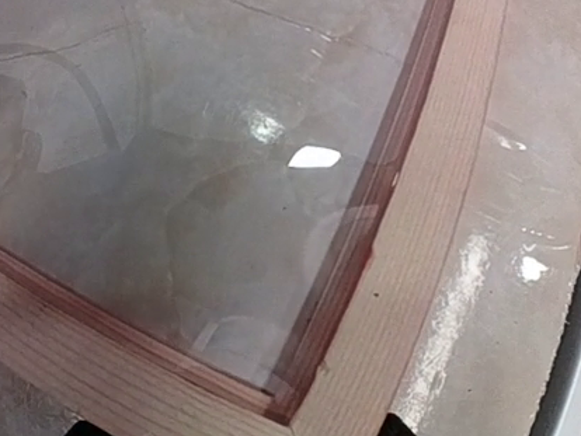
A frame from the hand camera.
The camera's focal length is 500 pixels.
The surface at column 63, row 41 appears at a camera distance of 13.6 cm.
Comparing the surface at column 274, row 82 and the surface at column 258, row 342, the more distant object is the surface at column 274, row 82.
The image puts the surface at column 320, row 376 at a depth of 10.2 cm.
Along the camera's viewing axis, the surface at column 416, row 320 is 10.9 cm out.
The segment joining the surface at column 416, row 320 and the surface at column 461, row 167 has a length of 4.4 cm.
The depth of the surface at column 475, row 404 is 10.6 cm.
The actual distance between the surface at column 63, row 41 and the surface at column 258, row 342 is close to 10.8 cm.
